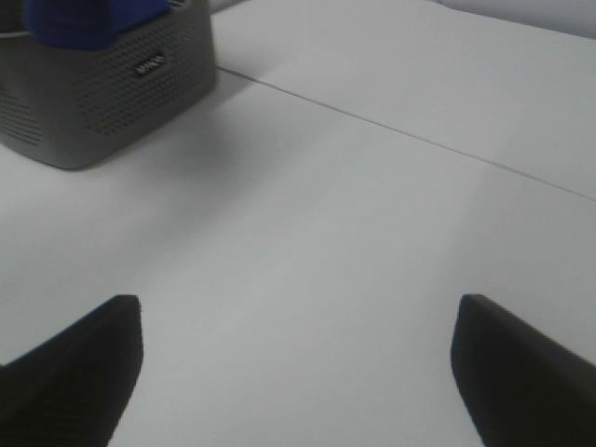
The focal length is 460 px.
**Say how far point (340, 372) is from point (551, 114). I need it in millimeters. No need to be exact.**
The distance from point (340, 372) to point (551, 114) is 462 mm.

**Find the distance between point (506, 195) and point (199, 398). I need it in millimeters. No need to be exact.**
Point (199, 398) lies at a distance from point (506, 195) of about 355 mm.

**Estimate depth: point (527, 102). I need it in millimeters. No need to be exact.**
The camera sees point (527, 102) at a depth of 629 mm.

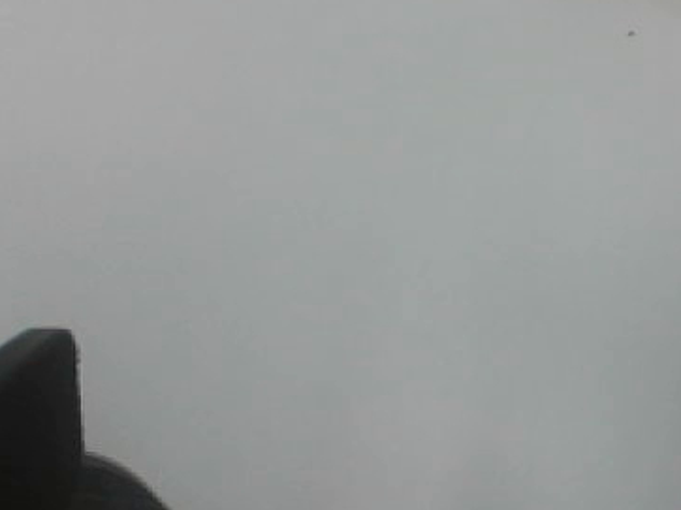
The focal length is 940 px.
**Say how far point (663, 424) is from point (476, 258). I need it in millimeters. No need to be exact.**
The distance from point (663, 424) to point (476, 258) is 88 mm.

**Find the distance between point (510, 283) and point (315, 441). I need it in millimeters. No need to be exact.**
Point (315, 441) lies at a distance from point (510, 283) of about 92 mm.

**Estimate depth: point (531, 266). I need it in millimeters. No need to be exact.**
The camera sees point (531, 266) at a depth of 357 mm.

